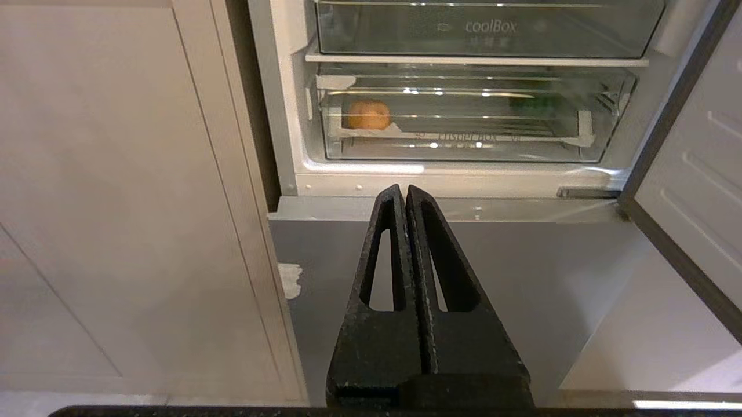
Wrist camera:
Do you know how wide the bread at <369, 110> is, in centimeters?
6
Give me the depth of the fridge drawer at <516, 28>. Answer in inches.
19
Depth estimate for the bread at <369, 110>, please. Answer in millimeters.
573
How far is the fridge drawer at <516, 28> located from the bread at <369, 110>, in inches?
9
